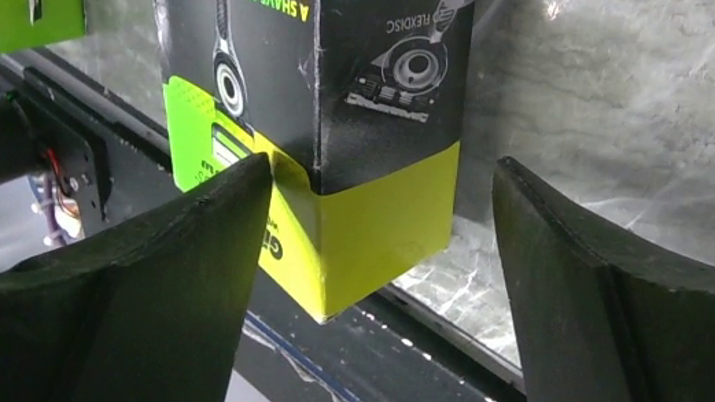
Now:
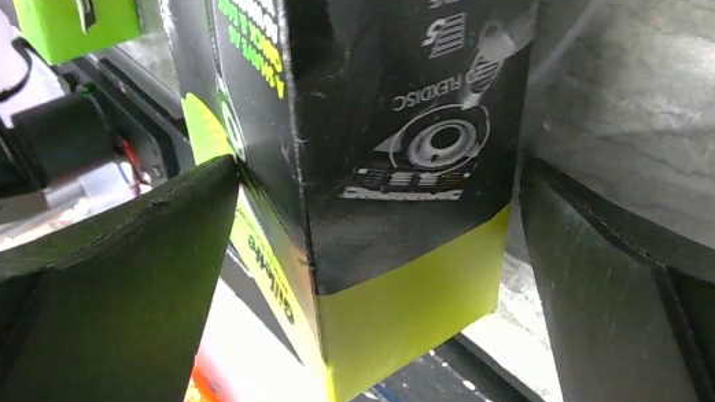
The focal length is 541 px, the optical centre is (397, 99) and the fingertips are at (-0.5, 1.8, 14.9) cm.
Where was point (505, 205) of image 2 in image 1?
[457, 140]
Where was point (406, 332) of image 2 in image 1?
[383, 246]
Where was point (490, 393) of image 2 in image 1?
[426, 346]
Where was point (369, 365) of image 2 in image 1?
[352, 279]
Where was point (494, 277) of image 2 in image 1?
[447, 208]
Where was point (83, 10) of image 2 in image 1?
[33, 2]
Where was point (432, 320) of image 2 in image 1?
[402, 237]
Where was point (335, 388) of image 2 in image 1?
[326, 299]
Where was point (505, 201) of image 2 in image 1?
[457, 136]
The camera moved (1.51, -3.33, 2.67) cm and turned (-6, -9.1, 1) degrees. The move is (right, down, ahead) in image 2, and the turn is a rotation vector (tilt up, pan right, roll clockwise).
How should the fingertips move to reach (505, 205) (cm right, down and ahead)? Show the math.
Same point in image 1: (457, 140)
Lens distortion: small
Corrected for the turn = (457, 140) rotated by (6, 9.1, -1) degrees = (546, 82)
Disparity in y = 82 - 205 = -123 px
Pixels from centre = 82 - 99 = -17 px
Depth = (focal length * move down - pixels from centre * move ahead) / disparity = (541 * (-3.33) - (-17) * 2.67) / (-123) = (-1801.53 - (-45.39)) / (-123) = -1756.14 / (-123) = 14.3 cm
Right of the camera = (x - centre x) * depth / focal length = (505 - 397) * 14.3 / 541 = 2.9 cm
Down from the camera = (y - centre y) * depth / focal length = (205 - 99) * 14.3 / 541 = 2.8 cm
Offset = (right, down, depth) - fingertips = (2.9, 2.8, 14.3) - (-0.5, 1.8, 14.9) = (3.4, 1.0, -0.6) cm
Is that point where the fingertips would close? maybe
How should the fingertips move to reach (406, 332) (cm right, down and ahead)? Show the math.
Same point in image 1: (383, 246)
Lens distortion: small
Corrected for the turn = (383, 246) rotated by (6, 9.1, -1) degrees = (471, 187)
Disparity in y = 187 - 332 = -145 px
Pixels from centre = 187 - 99 = 88 px
Depth = (focal length * move down - pixels from centre * move ahead) / disparity = (541 * (-3.33) - 88 * 2.67) / (-145) = (-1801.53 - 234.96) / (-145) = -2036.49 / (-145) = 14.0 cm
Right of the camera = (x - centre x) * depth / focal length = (406 - 397) * 14.0 / 541 = 0.2 cm
Down from the camera = (y - centre y) * depth / focal length = (332 - 99) * 14.0 / 541 = 6.0 cm
Offset = (right, down, depth) - fingertips = (0.2, 6.0, 14.0) - (-0.5, 1.8, 14.9) = (0.7, 4.2, -0.9) cm
Is that point where the fingertips would close? no
